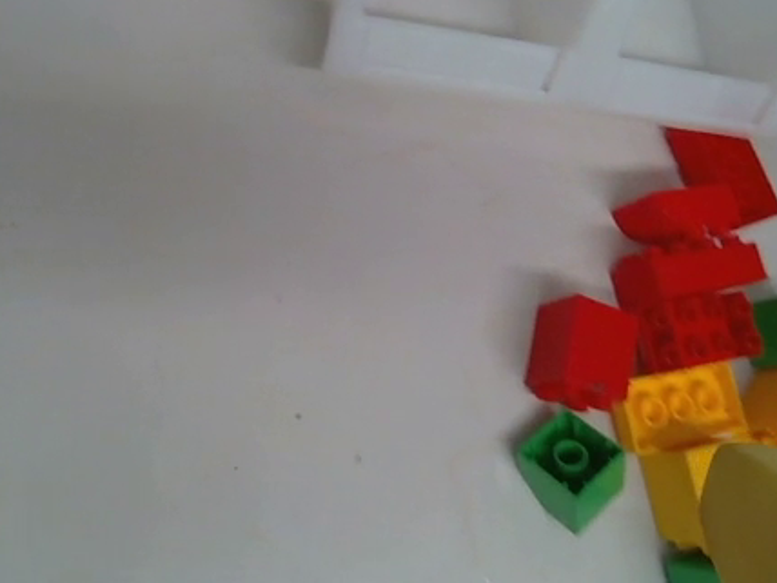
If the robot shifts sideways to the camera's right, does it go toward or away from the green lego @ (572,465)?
toward
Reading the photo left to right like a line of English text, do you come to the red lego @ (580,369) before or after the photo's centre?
after
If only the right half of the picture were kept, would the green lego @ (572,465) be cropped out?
no
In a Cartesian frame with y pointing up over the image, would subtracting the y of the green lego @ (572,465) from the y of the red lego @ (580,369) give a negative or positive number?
positive
